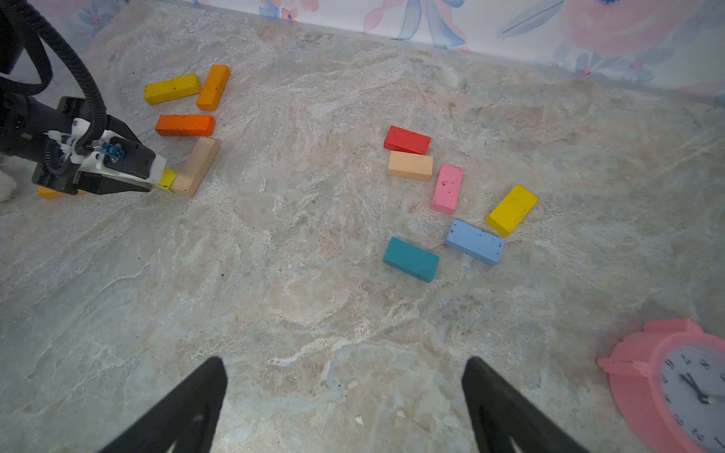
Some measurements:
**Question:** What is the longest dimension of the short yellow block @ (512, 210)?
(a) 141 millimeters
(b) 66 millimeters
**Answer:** b

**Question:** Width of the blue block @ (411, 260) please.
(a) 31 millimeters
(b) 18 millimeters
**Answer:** a

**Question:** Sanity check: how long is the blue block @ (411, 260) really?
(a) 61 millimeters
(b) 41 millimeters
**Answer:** a

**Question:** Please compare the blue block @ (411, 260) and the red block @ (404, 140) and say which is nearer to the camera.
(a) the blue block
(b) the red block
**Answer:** a

